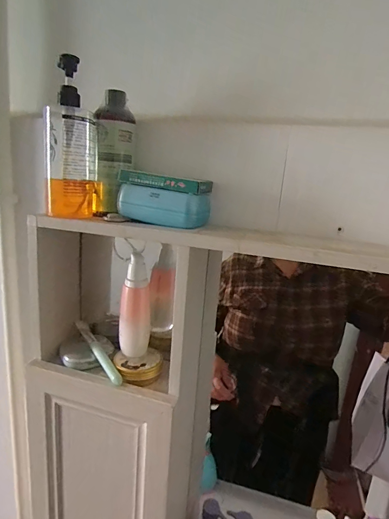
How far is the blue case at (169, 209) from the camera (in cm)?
41.8
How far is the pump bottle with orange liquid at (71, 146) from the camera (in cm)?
41.7
